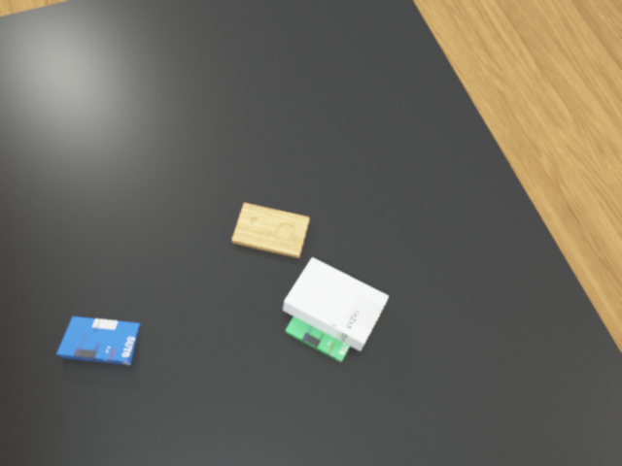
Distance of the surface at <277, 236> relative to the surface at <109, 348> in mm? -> 292 millimetres
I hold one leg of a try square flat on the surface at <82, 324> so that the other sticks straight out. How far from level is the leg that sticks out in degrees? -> 72°
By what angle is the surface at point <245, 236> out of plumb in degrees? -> 89°
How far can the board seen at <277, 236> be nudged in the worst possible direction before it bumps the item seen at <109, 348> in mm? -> 182 millimetres
